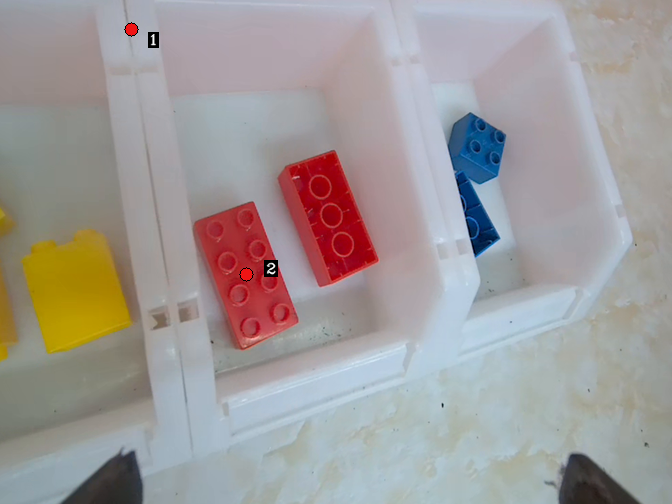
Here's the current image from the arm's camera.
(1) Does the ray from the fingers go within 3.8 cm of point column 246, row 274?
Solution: no
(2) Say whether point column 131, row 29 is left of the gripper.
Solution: yes
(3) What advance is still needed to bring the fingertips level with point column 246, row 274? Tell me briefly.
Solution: I'd say 13.0 cm.
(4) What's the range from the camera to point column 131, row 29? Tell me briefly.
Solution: Roughly 17.5 cm.
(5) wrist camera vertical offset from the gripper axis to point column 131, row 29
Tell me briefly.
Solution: Looks like 6.9 cm up.
